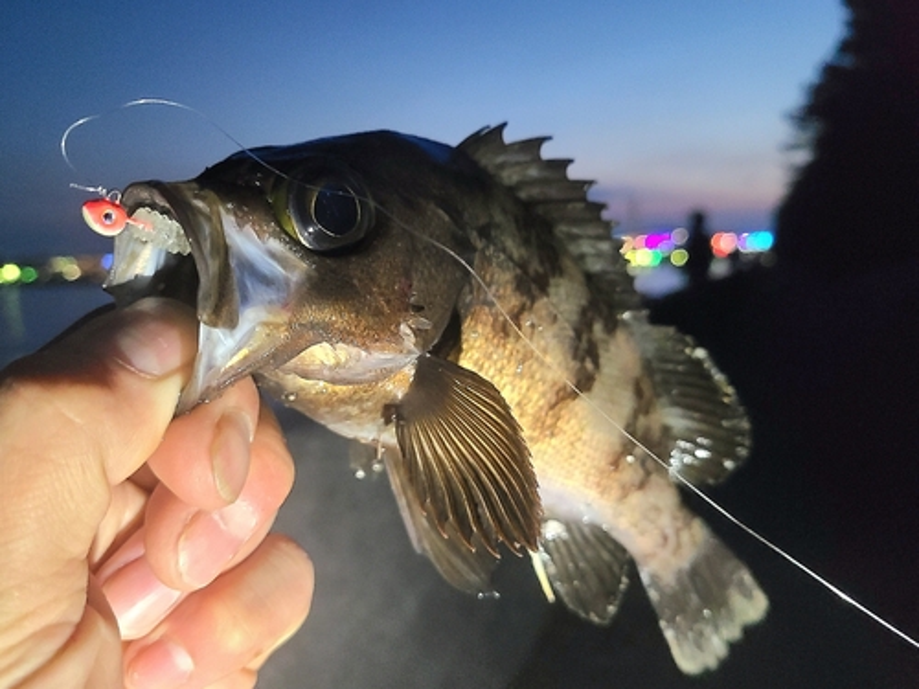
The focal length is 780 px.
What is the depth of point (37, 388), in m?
0.148
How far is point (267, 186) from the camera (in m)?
0.171
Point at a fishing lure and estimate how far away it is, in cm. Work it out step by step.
Location: (111, 215)
Opposite edges: (83, 206), (151, 228)
Size in the image = sqrt((151 - 83)^2 + (228 - 206)^2) = 71 px
Physical size: about 1.5 cm
Distance = focal length * physical size / size in the image = 780 * 1.5 / 71 = 16.5 cm
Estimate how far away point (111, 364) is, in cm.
16.1
